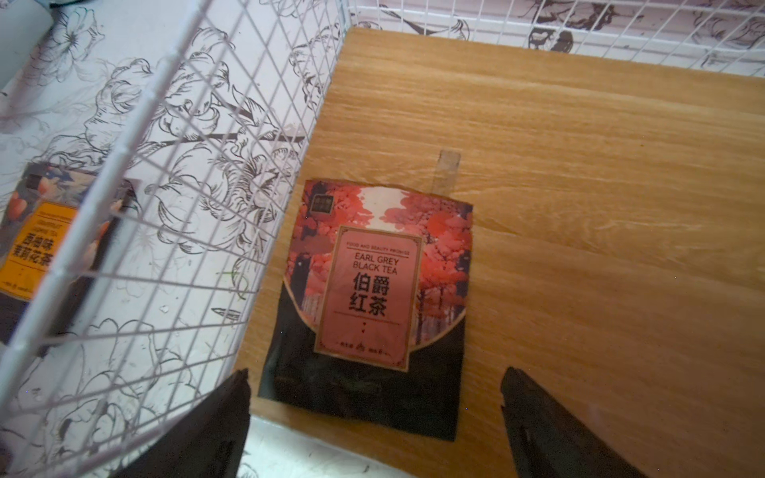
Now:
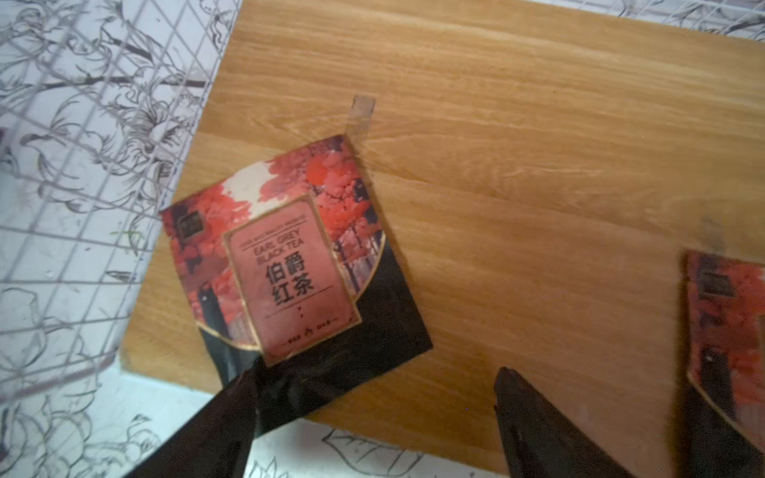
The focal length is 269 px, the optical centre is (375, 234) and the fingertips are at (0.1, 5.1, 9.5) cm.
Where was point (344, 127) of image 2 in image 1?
[431, 180]
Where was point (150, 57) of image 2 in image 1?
[251, 117]
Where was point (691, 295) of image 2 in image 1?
out of view
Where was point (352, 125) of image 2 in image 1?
[439, 178]
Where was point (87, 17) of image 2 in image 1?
[200, 84]
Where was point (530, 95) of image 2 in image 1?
[617, 149]
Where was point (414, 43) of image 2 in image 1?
[495, 101]
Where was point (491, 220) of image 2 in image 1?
[586, 274]
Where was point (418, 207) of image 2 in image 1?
[508, 258]
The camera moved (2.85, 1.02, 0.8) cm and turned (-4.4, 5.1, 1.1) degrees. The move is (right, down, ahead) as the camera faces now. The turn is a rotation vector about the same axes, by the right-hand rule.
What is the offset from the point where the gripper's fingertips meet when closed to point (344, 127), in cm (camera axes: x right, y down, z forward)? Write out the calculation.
Match in image 1: (431, 180)
Lens distortion: small
Without the rotation = (431, 180) rotated by (4.4, -5.1, -1.1) degrees = (406, 158)
Parallax in x = 406 - 344 = 62 px
Pixels from centre = 406 - 375 = 31 px
Depth = (focal length * move right - pixels from centre * move ahead) / parallax = (269 * 2.85 - 31 * 0.8) / 62 = (766.65 - 24.8) / 62 = 741.85 / 62 = 12.0 cm
Right of the camera: about -1.4 cm
Down from the camera: about -4.4 cm
From the fingertips = (right, down, depth) - fingertips = (-1.4, -4.4, 12.0) - (0.1, 5.1, 9.5) = (-1.5, -9.5, 2.5) cm
Between the fingers? no
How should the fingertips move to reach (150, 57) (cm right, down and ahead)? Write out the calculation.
Match in image 1: (251, 117)
Lens distortion: small
Without the rotation = (251, 117) rotated by (4.4, -5.1, -1.1) degrees = (212, 88)
Parallax in x = 212 - 150 = 62 px
Pixels from centre = 212 - 375 = -163 px
Depth = (focal length * move right - pixels from centre * move ahead) / parallax = (269 * 2.85 - (-163) * 0.8) / 62 = (766.65 - (-130.4)) / 62 = 897.05 / 62 = 14.5 cm
Right of the camera: about -12.2 cm
Down from the camera: about -8.9 cm
From the fingertips = (right, down, depth) - fingertips = (-12.2, -8.9, 14.5) - (0.1, 5.1, 9.5) = (-12.3, -14.0, 5.0) cm
Between the fingers? no
